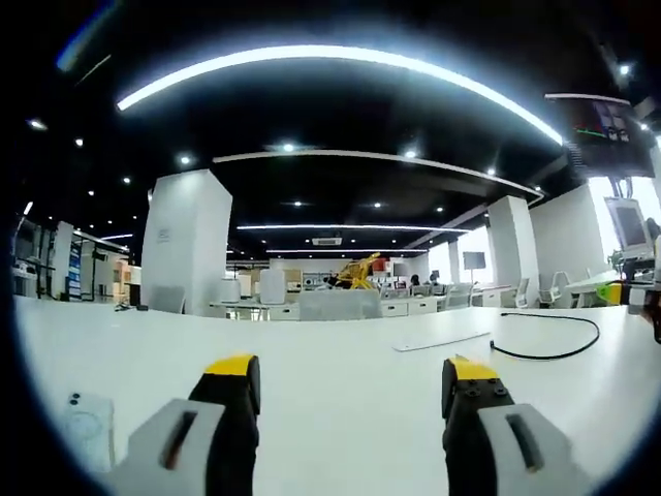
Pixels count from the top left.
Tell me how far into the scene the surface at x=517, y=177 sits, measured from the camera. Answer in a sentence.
Looking through the camera, the surface at x=517, y=177 is about 3.15 metres away.

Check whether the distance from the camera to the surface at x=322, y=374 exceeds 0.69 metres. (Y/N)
N

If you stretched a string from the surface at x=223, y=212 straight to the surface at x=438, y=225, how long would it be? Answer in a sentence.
The surface at x=438, y=225 lies at a distance from the surface at x=223, y=212 of about 5.58 metres.

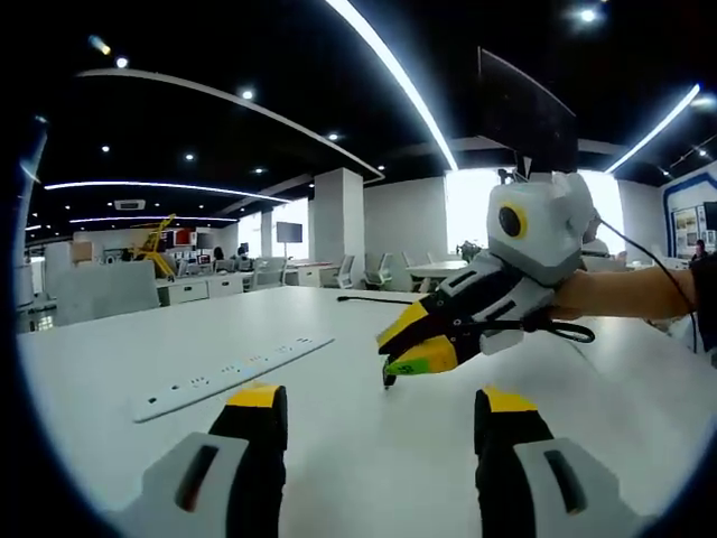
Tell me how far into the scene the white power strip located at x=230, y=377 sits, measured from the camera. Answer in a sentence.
Looking through the camera, the white power strip located at x=230, y=377 is about 0.21 metres away.

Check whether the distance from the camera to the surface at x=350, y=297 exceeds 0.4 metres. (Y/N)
Y

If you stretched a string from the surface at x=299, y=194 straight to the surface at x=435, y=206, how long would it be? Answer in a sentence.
The surface at x=435, y=206 lies at a distance from the surface at x=299, y=194 of about 3.57 metres.

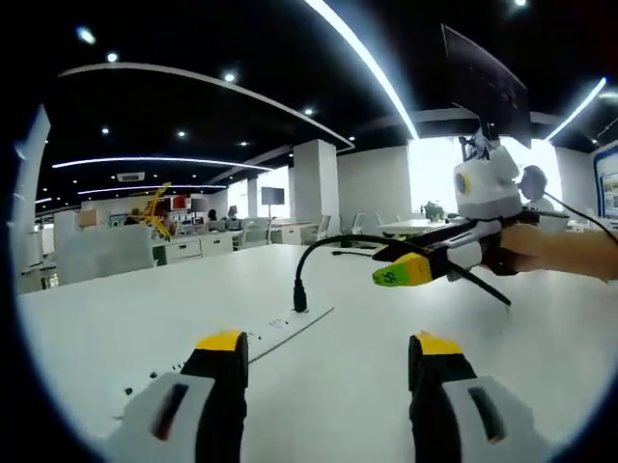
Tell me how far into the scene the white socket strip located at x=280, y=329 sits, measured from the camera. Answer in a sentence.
Looking through the camera, the white socket strip located at x=280, y=329 is about 0.22 metres away.

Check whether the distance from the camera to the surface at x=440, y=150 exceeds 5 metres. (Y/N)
N

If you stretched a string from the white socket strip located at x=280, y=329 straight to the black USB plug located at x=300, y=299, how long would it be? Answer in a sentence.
The black USB plug located at x=300, y=299 lies at a distance from the white socket strip located at x=280, y=329 of about 0.05 metres.

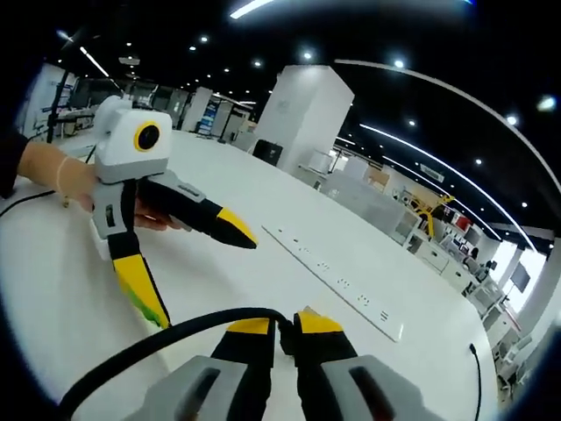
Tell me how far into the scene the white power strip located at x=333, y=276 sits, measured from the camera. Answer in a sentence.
Looking through the camera, the white power strip located at x=333, y=276 is about 0.28 metres away.

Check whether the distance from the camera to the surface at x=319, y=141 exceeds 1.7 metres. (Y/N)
Y

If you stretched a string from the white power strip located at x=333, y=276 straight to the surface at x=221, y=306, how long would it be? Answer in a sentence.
The surface at x=221, y=306 lies at a distance from the white power strip located at x=333, y=276 of about 0.18 metres.

